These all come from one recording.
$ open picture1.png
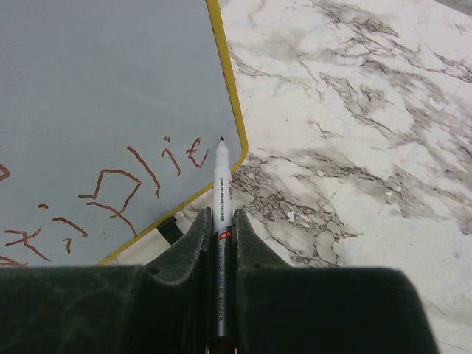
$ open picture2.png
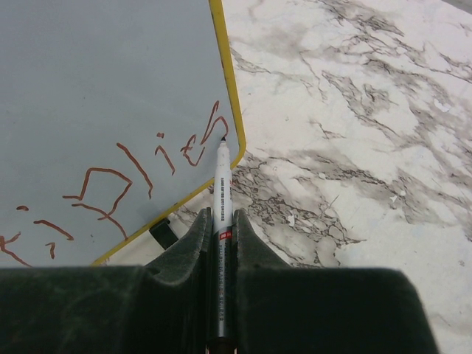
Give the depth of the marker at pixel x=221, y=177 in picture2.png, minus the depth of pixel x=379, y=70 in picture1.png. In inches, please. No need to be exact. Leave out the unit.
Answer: -5
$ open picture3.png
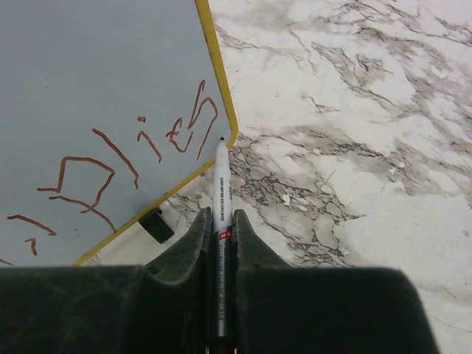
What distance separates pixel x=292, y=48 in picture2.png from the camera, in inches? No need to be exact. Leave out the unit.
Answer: 12
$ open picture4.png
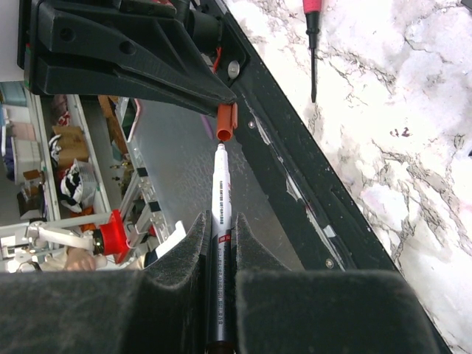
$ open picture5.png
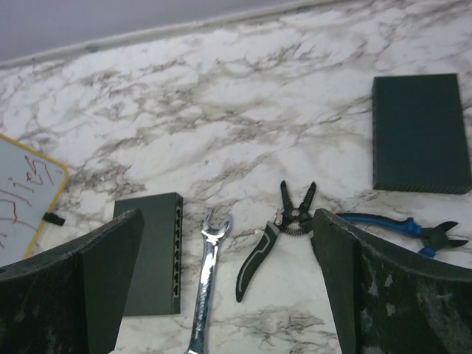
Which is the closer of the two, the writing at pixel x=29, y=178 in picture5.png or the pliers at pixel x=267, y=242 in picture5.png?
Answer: pliers
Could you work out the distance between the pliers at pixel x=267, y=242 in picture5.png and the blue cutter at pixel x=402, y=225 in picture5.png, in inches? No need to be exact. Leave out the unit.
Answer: 6
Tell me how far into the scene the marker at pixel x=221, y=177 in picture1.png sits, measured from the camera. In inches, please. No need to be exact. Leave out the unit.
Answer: 6
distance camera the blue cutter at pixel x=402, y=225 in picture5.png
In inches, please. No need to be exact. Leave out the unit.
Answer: 13
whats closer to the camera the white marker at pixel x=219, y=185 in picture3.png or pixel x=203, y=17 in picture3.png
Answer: pixel x=203, y=17 in picture3.png
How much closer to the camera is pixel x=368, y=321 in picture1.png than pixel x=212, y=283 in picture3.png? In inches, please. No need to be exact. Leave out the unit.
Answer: 3
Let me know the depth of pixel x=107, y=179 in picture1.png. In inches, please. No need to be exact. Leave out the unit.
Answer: 6
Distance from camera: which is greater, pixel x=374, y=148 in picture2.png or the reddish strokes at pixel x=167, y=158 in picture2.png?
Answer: pixel x=374, y=148 in picture2.png
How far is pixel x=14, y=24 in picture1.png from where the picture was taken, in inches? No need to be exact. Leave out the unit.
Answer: 4
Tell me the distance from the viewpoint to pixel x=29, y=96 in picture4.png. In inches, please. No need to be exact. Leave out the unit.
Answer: 89
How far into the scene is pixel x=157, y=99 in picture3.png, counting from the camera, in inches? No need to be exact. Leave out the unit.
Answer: 6
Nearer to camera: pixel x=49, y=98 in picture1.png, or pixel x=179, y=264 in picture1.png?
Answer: pixel x=179, y=264 in picture1.png
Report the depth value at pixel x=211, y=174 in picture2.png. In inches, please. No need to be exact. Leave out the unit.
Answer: 8
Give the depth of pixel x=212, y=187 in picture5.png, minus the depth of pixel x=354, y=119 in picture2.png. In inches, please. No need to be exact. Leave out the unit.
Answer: 6
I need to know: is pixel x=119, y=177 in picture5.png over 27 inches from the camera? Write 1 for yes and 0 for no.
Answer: 0
